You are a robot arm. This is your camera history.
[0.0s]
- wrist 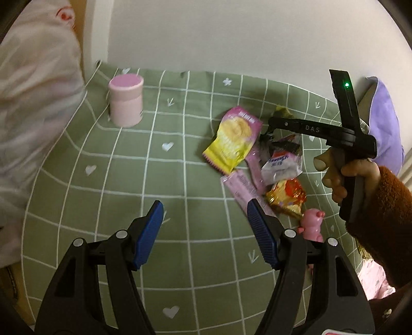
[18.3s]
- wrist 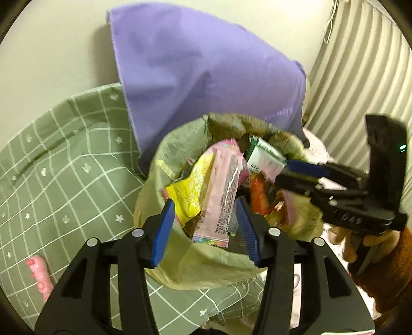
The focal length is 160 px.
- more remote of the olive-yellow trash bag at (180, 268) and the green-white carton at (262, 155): The green-white carton.
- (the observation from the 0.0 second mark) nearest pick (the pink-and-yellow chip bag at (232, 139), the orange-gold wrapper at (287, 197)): The orange-gold wrapper.
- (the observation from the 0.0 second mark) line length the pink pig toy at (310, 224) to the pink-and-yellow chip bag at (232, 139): 17 cm.
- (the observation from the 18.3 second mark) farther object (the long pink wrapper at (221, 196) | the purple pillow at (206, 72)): The purple pillow.
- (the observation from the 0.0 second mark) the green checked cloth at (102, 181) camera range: 16 cm.
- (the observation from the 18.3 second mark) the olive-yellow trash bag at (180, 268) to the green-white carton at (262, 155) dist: 19 cm.
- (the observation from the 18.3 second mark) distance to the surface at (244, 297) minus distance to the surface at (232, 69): -7 cm.
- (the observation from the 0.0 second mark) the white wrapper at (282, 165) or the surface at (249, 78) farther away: The surface at (249, 78).
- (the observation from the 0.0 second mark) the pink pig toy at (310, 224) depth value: 17 cm.
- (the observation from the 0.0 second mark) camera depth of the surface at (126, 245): 7 cm.
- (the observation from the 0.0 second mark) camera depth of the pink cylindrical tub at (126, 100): 18 cm.
